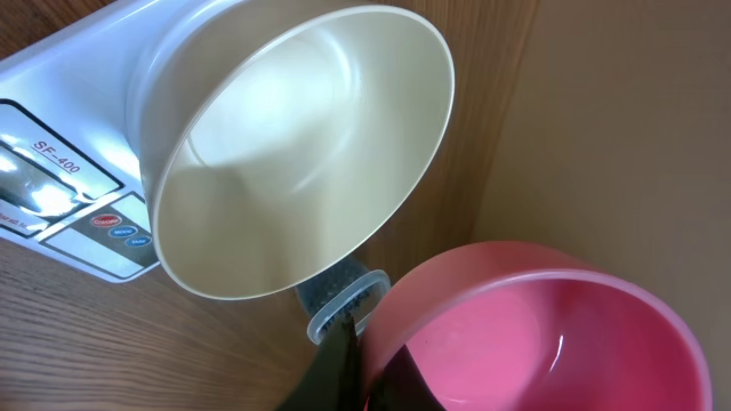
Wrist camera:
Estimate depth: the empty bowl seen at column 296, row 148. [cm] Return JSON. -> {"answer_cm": 24.7}
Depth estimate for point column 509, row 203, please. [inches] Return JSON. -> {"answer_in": 26.0}
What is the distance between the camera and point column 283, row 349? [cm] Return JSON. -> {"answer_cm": 59.9}
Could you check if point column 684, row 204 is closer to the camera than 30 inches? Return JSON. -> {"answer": true}
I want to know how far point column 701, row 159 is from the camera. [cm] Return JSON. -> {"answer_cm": 35.8}
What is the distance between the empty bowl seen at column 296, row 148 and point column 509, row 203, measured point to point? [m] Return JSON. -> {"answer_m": 0.514}
